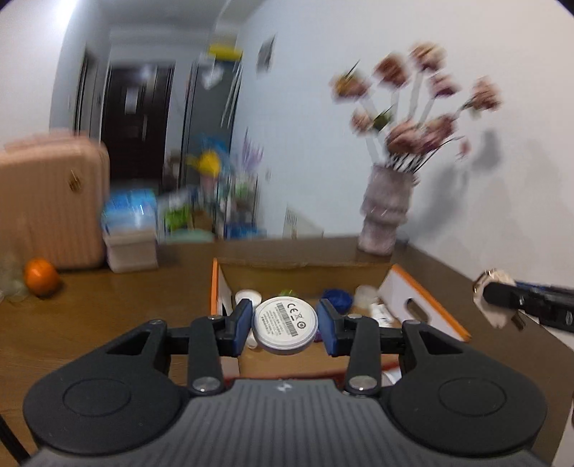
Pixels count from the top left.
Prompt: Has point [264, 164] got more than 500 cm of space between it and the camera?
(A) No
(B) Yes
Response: (A) No

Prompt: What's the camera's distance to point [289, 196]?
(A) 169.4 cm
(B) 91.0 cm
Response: (A) 169.4 cm

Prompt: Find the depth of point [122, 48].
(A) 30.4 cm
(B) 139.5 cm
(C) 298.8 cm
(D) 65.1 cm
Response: (C) 298.8 cm

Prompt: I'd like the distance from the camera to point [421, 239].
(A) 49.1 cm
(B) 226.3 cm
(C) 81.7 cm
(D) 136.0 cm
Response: (C) 81.7 cm

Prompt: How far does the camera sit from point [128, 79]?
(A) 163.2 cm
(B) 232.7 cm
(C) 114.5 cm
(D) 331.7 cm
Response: (D) 331.7 cm

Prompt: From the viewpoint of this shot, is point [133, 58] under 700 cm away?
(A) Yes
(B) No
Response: (A) Yes

